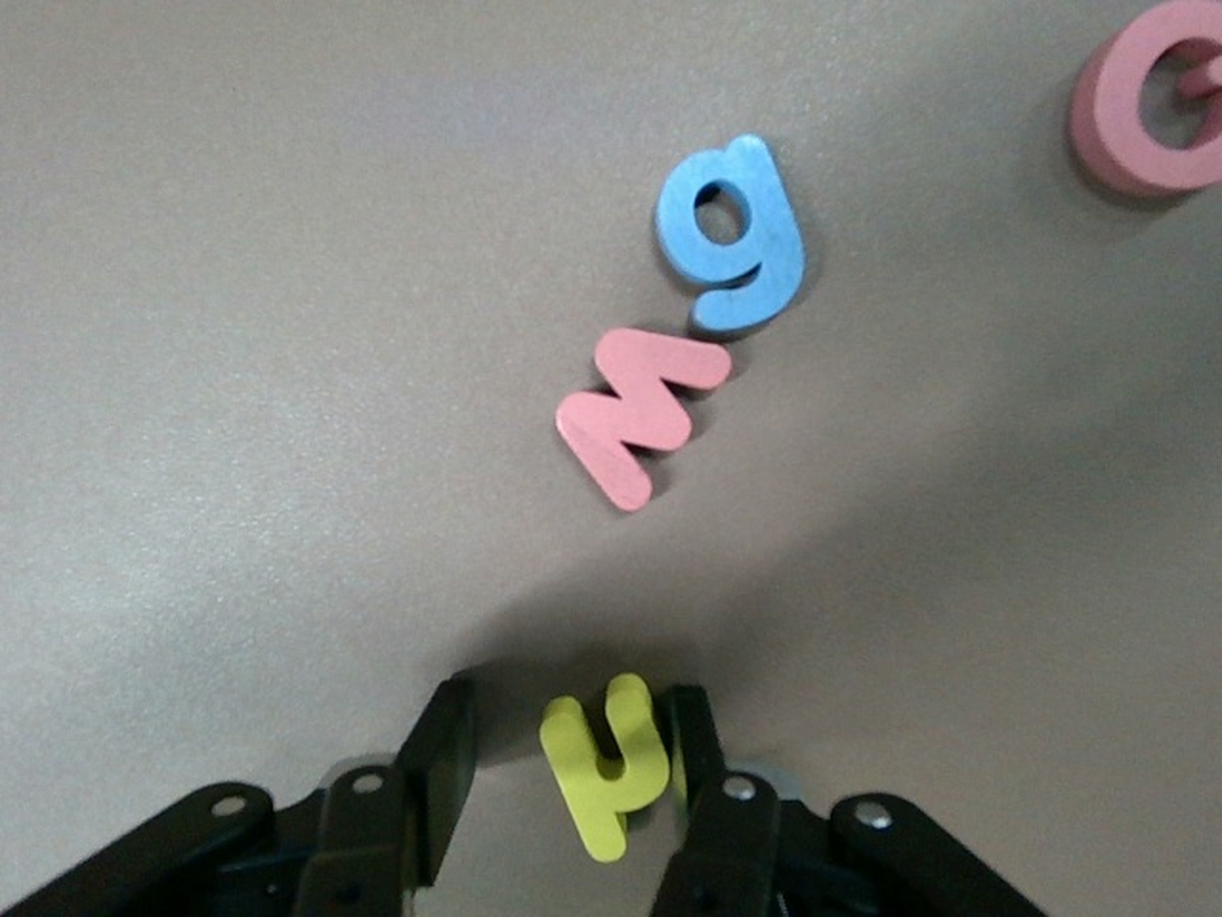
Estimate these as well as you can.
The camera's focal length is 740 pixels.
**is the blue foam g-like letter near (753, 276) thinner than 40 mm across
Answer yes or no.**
Yes

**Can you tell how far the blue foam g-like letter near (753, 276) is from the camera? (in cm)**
14.2 cm

